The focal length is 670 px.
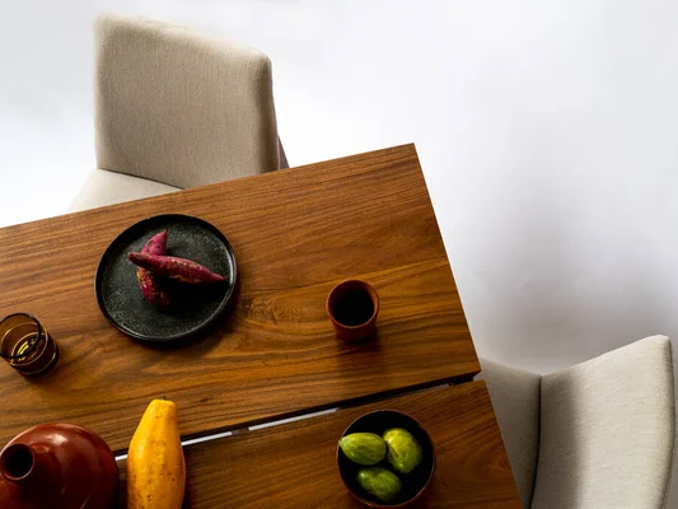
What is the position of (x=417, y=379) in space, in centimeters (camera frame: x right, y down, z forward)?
(12, 19, 104)

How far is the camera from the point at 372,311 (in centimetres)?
105

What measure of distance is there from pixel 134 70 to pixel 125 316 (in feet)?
1.90

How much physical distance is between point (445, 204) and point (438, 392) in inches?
42.7

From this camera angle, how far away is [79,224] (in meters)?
1.22

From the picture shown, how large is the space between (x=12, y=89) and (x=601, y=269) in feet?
6.85

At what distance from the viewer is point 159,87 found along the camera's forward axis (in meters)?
1.43

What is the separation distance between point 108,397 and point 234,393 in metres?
0.20

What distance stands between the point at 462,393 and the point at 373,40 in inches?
65.5

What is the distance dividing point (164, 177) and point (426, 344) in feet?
2.73

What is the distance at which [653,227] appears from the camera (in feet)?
6.34

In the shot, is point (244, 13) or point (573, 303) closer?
point (573, 303)

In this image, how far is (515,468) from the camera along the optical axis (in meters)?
1.24

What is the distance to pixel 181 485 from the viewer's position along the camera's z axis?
3.07 feet

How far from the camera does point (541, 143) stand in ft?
6.89

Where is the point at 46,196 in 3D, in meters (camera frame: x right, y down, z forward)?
(-0.95, -0.19, 2.21)

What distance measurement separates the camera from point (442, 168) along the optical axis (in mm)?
2103

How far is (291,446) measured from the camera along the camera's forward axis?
3.30 ft

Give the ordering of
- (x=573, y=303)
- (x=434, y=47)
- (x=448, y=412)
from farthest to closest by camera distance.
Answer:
(x=434, y=47) > (x=573, y=303) > (x=448, y=412)

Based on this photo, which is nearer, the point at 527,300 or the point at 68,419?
the point at 68,419

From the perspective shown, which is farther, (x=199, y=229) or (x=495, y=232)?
(x=495, y=232)

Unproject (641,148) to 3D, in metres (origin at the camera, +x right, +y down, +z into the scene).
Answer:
(0.93, -0.33, 2.06)

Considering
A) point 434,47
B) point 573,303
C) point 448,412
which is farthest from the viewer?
point 434,47
